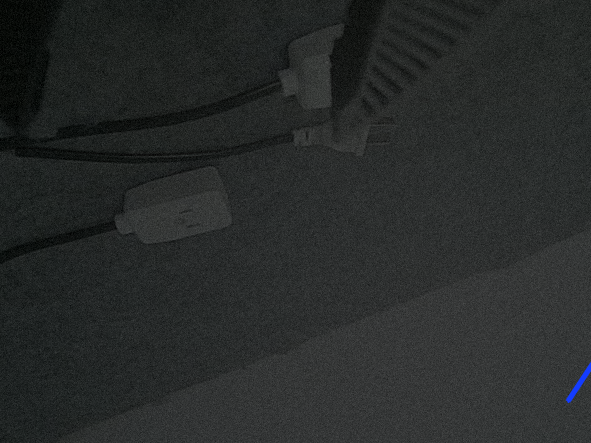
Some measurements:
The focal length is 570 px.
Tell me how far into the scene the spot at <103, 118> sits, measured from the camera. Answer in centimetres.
I'd say 24.9 cm.
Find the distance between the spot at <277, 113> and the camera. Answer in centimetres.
Maybe 27.7 cm.
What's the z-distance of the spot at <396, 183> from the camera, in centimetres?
I'd estimate 34.6 cm.
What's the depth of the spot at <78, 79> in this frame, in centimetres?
Its depth is about 23.1 cm.
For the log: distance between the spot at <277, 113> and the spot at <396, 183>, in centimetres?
Approximately 10.2 cm.
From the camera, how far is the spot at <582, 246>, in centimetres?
It's 46.3 cm away.
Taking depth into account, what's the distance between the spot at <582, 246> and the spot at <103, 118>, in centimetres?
About 38.4 cm.
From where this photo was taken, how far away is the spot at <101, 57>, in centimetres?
22.7 cm, roughly.
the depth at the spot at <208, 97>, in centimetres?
About 25.7 cm.
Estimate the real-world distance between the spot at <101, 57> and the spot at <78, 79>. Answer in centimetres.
~1.4 cm
